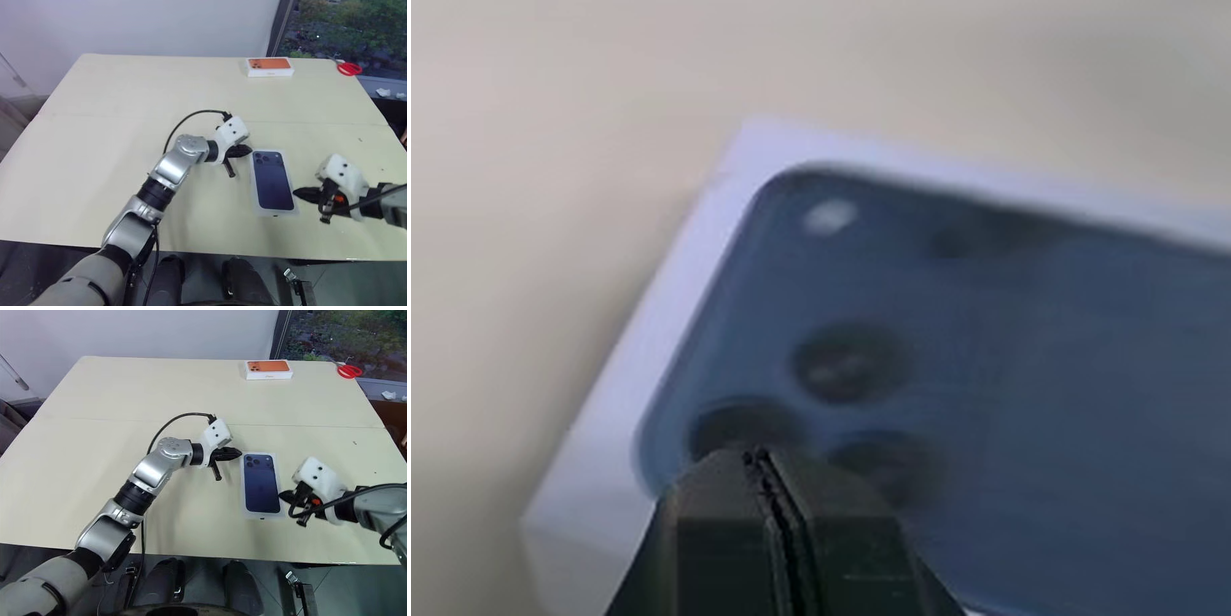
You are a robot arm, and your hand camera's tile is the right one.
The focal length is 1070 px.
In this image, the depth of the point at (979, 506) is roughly 5.3 inches.
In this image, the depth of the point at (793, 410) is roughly 5.7 inches.
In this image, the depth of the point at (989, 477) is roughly 5.4 inches.
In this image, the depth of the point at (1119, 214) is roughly 6.7 inches.
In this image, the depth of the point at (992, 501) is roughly 5.3 inches.
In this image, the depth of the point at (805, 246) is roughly 6.6 inches.
